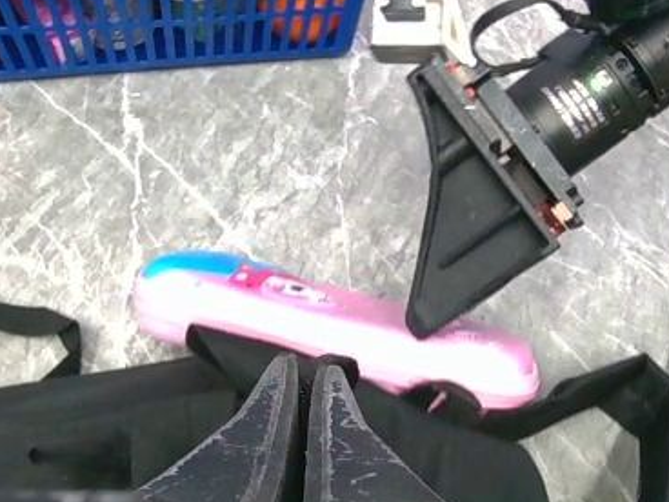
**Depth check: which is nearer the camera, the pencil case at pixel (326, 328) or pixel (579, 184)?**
The pencil case at pixel (326, 328).

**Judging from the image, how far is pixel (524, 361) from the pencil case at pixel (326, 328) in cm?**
10.0 cm.

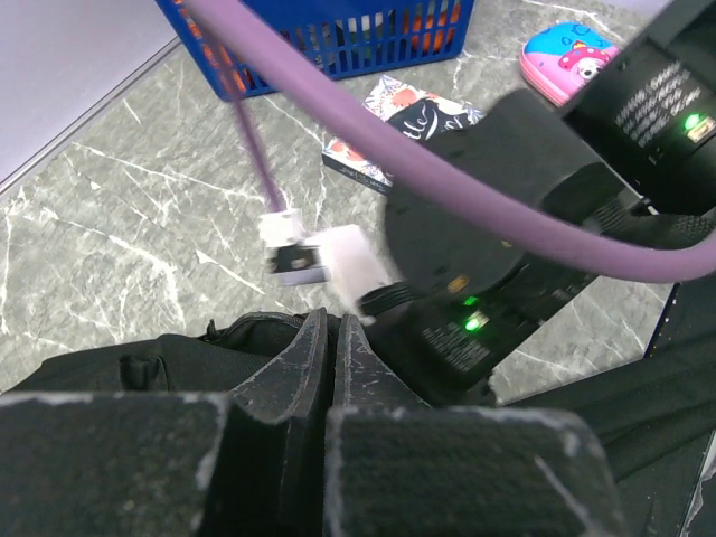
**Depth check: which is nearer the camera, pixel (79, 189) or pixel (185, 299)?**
Pixel (185, 299).

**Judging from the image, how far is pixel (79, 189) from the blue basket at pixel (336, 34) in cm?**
36.7 cm.

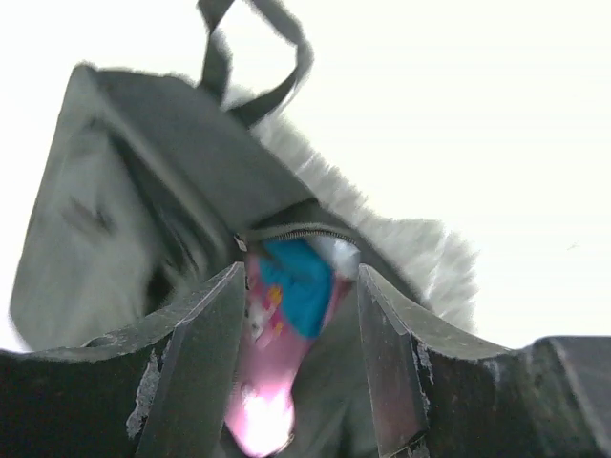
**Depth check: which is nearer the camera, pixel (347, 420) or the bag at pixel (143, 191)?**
The bag at pixel (143, 191).

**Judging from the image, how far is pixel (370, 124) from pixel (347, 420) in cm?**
23.8 cm.

